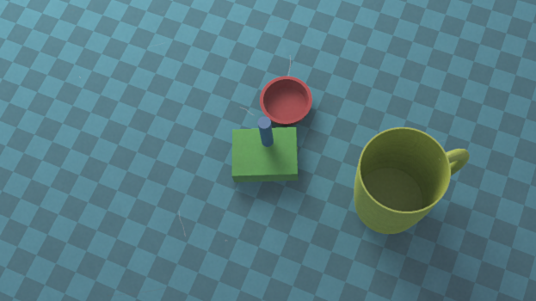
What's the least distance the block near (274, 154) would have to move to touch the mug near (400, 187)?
approx. 57 mm
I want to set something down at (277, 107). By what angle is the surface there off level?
approx. 0°
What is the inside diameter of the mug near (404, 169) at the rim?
approx. 73 mm
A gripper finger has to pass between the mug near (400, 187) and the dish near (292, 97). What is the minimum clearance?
approx. 85 mm
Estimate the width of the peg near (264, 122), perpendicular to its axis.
approx. 12 mm
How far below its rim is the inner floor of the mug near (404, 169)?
approx. 92 mm
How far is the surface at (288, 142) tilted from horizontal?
approx. 0°
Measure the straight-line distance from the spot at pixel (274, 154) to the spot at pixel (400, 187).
approx. 129 mm
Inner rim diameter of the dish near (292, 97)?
approx. 48 mm
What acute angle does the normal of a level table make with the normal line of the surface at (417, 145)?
approx. 89°
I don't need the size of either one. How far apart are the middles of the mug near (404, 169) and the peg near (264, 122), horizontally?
approx. 133 mm
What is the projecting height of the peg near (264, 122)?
approx. 47 mm
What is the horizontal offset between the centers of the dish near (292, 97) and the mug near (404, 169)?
approx. 147 mm
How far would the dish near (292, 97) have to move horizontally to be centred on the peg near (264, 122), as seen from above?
approx. 52 mm
